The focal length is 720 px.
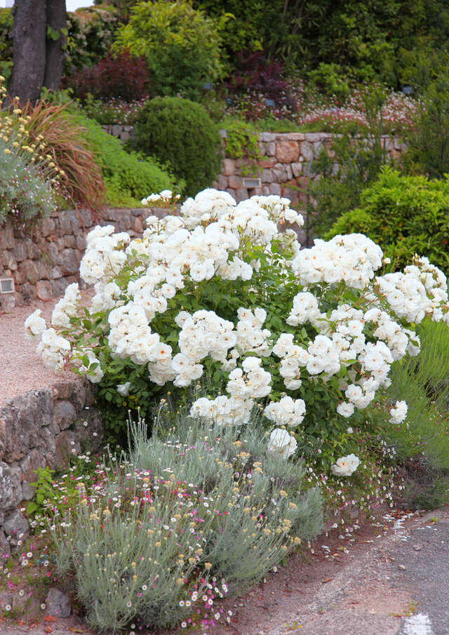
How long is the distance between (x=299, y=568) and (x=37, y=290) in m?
4.18

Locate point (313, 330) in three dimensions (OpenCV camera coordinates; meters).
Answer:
(0.51, 0.07, 4.11)

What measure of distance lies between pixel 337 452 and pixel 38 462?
165cm

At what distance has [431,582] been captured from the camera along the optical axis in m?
3.32

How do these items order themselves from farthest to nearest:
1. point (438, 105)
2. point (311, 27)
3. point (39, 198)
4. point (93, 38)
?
point (311, 27), point (93, 38), point (438, 105), point (39, 198)

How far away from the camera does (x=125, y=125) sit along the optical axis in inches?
420

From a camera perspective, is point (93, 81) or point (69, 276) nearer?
point (69, 276)

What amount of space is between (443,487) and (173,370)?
74.0 inches

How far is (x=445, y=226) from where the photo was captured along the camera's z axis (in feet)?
20.9

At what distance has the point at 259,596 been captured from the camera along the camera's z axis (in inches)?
127

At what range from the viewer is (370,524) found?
13.4 ft

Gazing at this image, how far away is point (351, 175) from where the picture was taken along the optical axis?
868cm

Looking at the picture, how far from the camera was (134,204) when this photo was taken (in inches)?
335

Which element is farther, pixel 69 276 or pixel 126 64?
pixel 126 64

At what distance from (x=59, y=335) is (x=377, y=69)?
13456 mm

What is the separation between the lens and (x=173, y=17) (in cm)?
1198

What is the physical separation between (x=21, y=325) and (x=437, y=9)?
1389 centimetres

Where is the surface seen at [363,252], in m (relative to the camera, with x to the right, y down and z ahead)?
(0.78, -0.37, 4.01)

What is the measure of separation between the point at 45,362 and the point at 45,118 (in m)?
4.12

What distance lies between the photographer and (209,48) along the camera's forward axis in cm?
1191

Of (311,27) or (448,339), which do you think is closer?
(448,339)

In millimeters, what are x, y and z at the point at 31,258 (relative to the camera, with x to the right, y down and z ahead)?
(-1812, -552, 6711)

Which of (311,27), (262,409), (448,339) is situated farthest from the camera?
(311,27)
